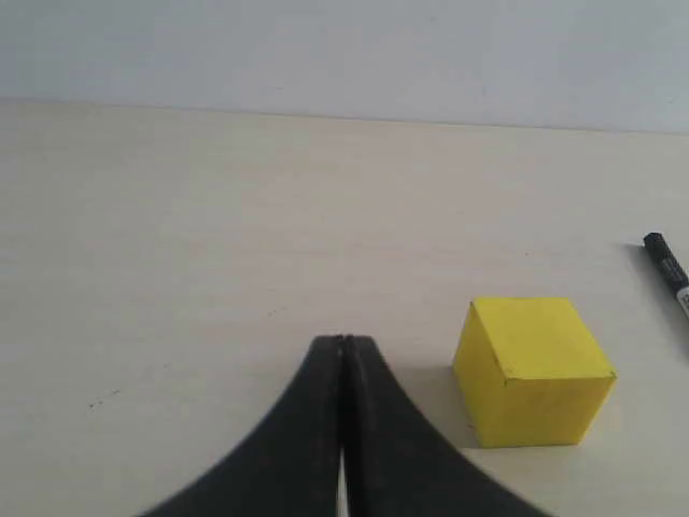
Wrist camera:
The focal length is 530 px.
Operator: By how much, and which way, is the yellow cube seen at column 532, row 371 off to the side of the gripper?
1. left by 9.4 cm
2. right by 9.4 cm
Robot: 2.
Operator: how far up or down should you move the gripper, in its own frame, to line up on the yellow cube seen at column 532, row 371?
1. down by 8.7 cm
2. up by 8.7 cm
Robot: 1.
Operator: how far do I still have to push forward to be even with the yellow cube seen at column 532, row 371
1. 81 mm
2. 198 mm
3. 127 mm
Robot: 3.
